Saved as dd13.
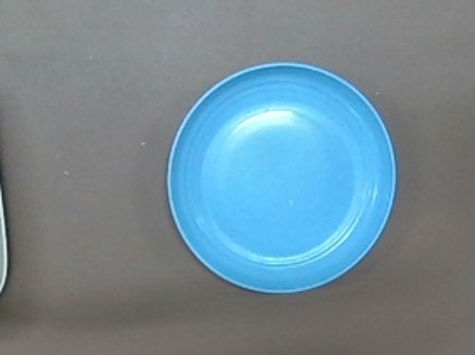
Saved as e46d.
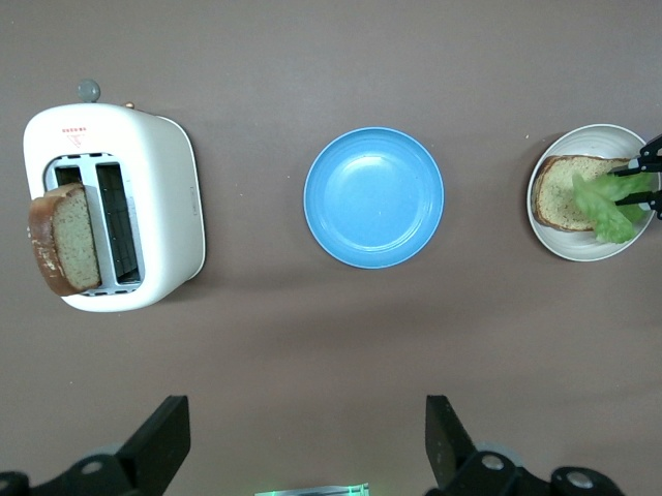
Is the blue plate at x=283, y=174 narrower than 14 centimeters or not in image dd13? No.
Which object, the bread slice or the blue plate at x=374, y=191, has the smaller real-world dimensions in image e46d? The bread slice.
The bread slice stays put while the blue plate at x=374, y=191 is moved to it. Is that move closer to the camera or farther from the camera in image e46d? Closer.
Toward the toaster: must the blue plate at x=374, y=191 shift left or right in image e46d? Left.
